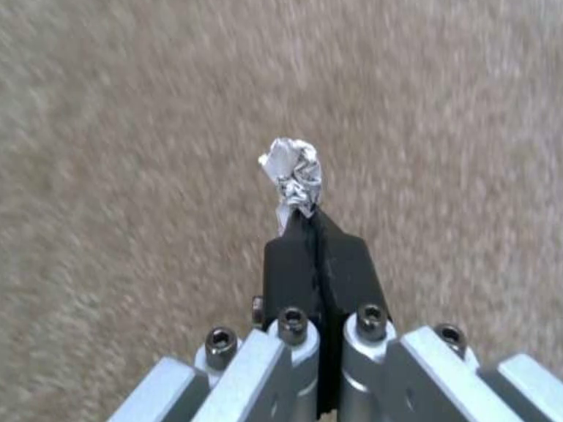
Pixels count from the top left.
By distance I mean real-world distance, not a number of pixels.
The direct distance between the spot at (9, 227) and the spot at (140, 409) works out to 13.4 centimetres.
The spot at (10, 160) and the spot at (532, 418) sit about 20.6 centimetres from each other.
The scene depth at the spot at (10, 160) is 16.6 centimetres.
The picture puts the spot at (75, 245) at a depth of 15.5 centimetres.
Relative to the camera, the spot at (126, 7) sits at a depth of 19.5 centimetres.
The scene depth at the spot at (532, 418) is 6.5 centimetres.
Of the spot at (368, 221) and the spot at (140, 409), the one with the larger depth is the spot at (368, 221).
